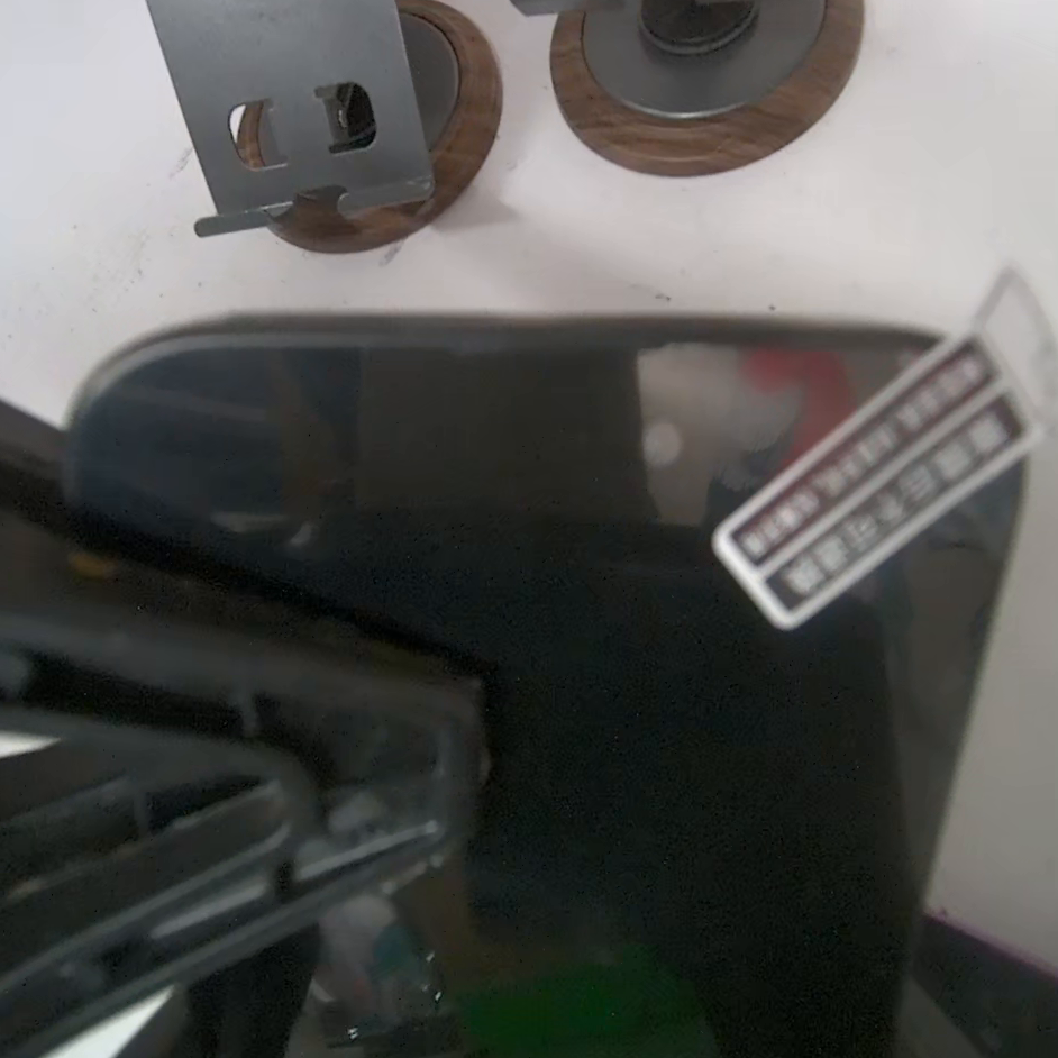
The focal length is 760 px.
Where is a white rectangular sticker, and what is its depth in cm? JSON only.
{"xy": [945, 429], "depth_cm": 5.5}
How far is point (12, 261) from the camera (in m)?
0.281
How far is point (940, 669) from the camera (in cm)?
6.1
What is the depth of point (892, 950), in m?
0.071
